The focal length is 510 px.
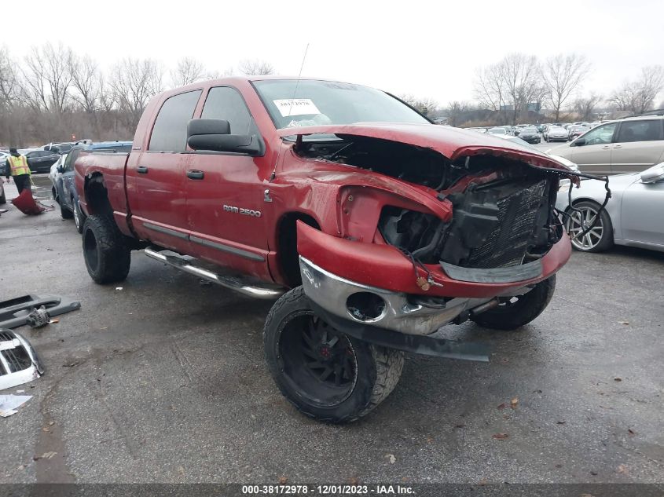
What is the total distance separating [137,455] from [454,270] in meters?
1.90

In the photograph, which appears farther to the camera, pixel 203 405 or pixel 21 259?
pixel 21 259

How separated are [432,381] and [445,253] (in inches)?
48.9

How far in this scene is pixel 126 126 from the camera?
58938 millimetres

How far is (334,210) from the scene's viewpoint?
2615mm

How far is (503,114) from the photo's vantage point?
73.2 meters

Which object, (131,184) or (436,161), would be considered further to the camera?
(131,184)

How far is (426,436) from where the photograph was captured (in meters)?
2.78

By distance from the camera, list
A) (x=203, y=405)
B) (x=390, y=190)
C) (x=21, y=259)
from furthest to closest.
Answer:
(x=21, y=259) → (x=203, y=405) → (x=390, y=190)

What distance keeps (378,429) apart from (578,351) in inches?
71.4

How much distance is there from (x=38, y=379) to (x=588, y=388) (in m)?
3.68

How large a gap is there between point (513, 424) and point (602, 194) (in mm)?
4557

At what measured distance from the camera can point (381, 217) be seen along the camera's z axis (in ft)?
8.52

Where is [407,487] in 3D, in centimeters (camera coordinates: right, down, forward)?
(36, 113, 238)

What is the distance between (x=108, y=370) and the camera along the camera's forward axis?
365cm

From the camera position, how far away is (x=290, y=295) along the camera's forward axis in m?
2.92

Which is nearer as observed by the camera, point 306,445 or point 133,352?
point 306,445

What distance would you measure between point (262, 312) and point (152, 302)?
1239mm

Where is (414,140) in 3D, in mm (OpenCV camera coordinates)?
(383, -503, 2348)

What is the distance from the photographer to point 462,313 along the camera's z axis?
112 inches

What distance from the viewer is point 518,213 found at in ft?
8.59

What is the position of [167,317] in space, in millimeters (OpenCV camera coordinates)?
(-1539, 648, 4742)

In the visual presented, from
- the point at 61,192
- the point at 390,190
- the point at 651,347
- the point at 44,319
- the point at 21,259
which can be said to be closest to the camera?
the point at 390,190
